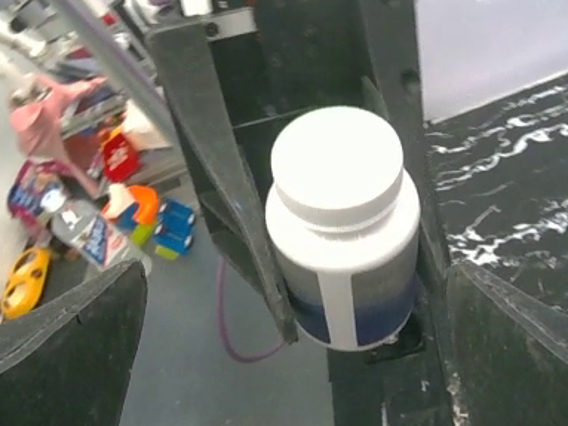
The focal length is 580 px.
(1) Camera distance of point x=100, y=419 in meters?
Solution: 0.117 m
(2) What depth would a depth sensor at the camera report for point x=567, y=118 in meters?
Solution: 0.708 m
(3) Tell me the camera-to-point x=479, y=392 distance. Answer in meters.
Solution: 0.121 m
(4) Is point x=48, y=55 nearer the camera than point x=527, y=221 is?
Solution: no
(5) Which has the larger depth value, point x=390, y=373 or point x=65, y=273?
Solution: point x=65, y=273
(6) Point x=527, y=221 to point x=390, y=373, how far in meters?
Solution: 0.226 m
